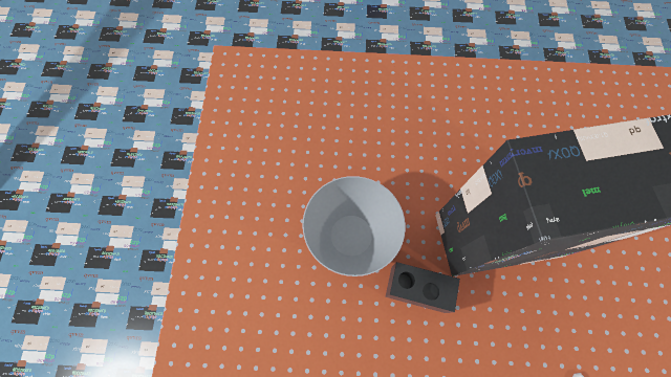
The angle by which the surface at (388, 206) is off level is 66°.
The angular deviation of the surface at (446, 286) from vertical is 90°.
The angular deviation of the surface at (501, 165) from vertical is 0°.
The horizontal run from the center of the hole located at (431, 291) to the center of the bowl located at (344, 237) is 11.0cm.
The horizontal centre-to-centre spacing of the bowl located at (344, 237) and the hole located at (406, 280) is 8.3cm.
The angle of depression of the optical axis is 71°.
